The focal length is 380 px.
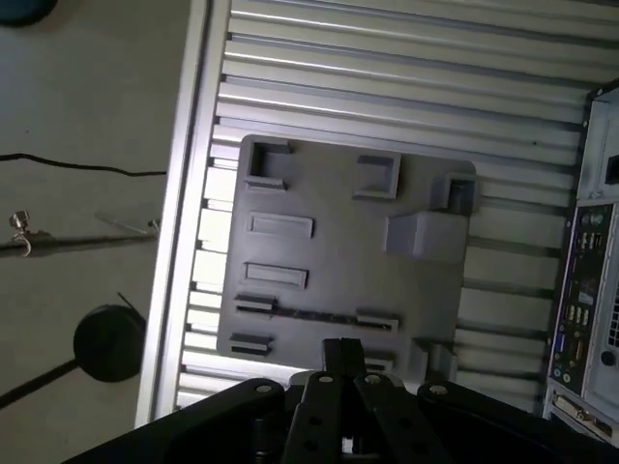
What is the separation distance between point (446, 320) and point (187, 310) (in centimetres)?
24.1

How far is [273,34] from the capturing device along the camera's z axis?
0.35 m

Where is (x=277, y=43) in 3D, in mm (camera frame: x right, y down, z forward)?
(-31, -180, 355)

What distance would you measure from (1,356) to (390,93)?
140.8 centimetres

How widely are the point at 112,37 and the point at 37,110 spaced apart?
32.0 cm

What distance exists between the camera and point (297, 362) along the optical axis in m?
0.35

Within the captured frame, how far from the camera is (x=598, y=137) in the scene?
338mm

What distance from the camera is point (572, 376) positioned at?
1.025 ft

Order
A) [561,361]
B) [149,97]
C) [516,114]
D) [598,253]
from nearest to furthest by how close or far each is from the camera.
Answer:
[598,253] < [561,361] < [516,114] < [149,97]

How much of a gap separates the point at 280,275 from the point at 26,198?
1.18 metres

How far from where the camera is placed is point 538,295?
0.35 metres

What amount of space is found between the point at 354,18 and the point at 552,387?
0.38 meters

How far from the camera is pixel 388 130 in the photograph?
35.3 centimetres

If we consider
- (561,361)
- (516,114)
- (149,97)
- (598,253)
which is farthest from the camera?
(149,97)

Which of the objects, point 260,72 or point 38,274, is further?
point 38,274

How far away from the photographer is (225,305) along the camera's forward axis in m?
0.35

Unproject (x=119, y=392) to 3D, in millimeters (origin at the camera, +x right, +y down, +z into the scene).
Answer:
(-589, 484, 1169)

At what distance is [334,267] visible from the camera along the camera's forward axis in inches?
13.72

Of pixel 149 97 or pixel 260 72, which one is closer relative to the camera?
pixel 260 72

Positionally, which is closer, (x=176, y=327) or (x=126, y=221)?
(x=176, y=327)

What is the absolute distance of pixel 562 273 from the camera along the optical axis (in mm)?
344

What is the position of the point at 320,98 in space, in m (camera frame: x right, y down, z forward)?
(0.010, -0.128, 0.355)

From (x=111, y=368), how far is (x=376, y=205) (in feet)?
3.60
